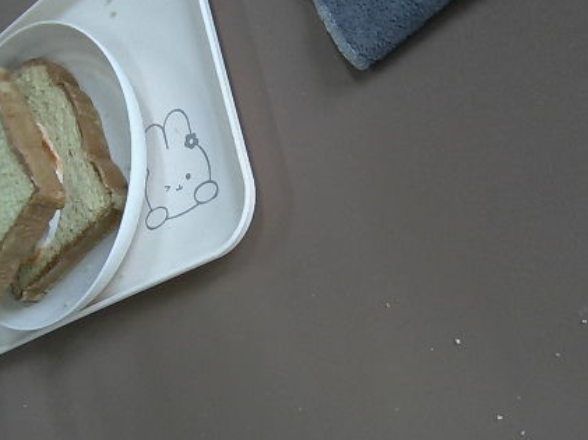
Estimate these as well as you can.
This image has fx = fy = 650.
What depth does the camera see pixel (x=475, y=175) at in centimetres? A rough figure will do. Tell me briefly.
Looks like 29 cm.
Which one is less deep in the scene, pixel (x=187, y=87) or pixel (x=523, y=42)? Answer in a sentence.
Pixel (x=523, y=42) is the nearer one.
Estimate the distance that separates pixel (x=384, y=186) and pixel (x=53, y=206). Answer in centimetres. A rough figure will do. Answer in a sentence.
That's roughly 19 cm.
